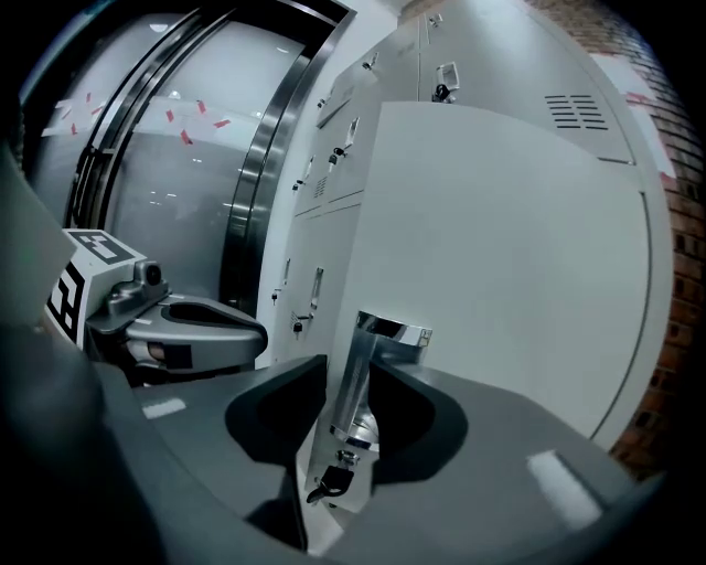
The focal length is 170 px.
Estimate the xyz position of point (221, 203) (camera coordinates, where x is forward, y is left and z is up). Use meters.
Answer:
(0.675, 0.670, 0.382)

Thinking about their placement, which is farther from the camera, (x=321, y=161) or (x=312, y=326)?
(x=321, y=161)

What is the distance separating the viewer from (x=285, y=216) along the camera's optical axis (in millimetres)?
679

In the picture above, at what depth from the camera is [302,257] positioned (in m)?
0.526

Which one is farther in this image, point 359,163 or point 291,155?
point 291,155

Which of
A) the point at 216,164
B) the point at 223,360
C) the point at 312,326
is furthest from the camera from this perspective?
the point at 216,164

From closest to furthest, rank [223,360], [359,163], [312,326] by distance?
[223,360] → [359,163] → [312,326]

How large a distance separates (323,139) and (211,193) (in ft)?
2.027

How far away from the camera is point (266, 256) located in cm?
66.5

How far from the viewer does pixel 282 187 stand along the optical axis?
2.146 ft

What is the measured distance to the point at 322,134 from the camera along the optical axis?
591 millimetres

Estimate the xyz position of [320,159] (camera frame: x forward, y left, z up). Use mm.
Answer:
(549, 124, 453)

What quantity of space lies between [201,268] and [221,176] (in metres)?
0.488

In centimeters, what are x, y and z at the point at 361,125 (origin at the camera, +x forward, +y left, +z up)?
(36.3, -2.2, 42.3)

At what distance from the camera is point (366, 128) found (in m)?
0.341

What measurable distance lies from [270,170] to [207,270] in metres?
0.584

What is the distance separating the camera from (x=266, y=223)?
646 mm

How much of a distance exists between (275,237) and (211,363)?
677 mm

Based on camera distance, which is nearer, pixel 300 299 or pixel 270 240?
pixel 300 299

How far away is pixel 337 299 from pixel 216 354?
10.44 inches

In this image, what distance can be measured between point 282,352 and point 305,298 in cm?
28.8

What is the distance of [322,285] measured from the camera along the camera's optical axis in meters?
0.404

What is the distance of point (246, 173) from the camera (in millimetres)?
707
